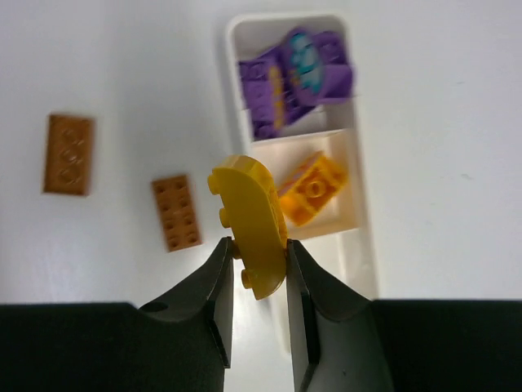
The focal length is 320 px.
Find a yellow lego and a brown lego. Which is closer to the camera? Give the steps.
Yellow lego: pixel (243, 183), depth ~ 13.0 cm
Brown lego: pixel (171, 191), depth ~ 27.7 cm
Comparison: 13.0 < 27.7
Closer to the camera: yellow lego
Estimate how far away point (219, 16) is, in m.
0.281
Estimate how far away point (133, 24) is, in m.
0.266
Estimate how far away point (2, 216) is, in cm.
25.5
